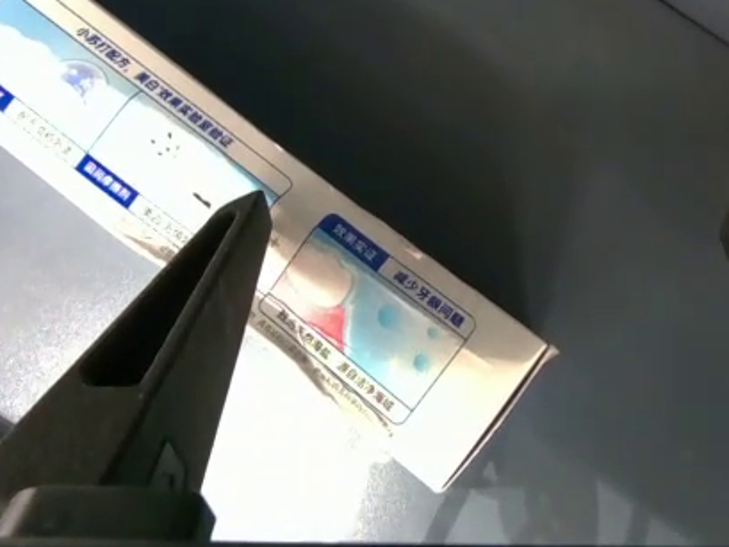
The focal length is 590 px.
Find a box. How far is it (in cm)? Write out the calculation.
Location: (401, 346)
Edge pixels: (133, 248), (234, 114)
Size in pixels = √((234 - 133)² + (248 - 114)²) = 168 px
Physical size ≈ 3.9 cm
Depth = focal length × physical size / size in pixels = 590 × 3.9 / 168 = 13.7 cm
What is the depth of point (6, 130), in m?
0.141
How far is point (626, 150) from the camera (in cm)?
20.1
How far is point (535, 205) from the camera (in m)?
0.195
